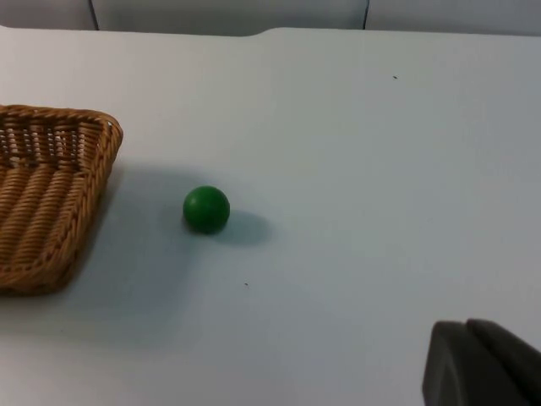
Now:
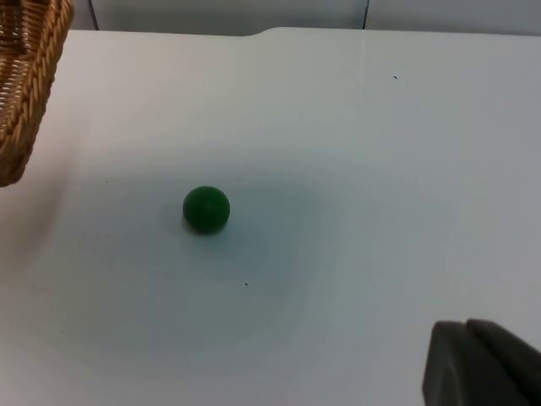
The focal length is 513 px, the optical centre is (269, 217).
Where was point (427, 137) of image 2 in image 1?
[427, 138]
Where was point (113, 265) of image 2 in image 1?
[113, 265]
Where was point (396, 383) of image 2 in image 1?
[397, 384]
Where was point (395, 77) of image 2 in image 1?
[395, 77]
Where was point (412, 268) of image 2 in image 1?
[413, 269]
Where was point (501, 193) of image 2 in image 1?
[502, 194]
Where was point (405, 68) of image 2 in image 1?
[405, 69]
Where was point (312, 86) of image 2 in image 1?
[312, 86]
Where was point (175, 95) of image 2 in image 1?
[175, 95]
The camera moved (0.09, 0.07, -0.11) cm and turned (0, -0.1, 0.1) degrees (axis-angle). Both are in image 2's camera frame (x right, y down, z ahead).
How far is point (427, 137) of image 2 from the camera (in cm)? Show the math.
Same point in image 1: (427, 138)
Lens distortion: small
Without the rotation = (427, 138) rotated by (0, 0.1, -0.1) degrees = (428, 138)
Parallax in x = 428 - 427 = 1 px, too small to triangulate
Estimated depth ~ 58.9 cm
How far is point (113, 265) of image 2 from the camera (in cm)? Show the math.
Same point in image 1: (113, 265)
Lens distortion: small
Without the rotation = (113, 265) rotated by (0, 0.1, -0.1) degrees = (114, 265)
Parallax in x = 114 - 113 = 1 px, too small to triangulate
Estimated depth ~ 46.1 cm
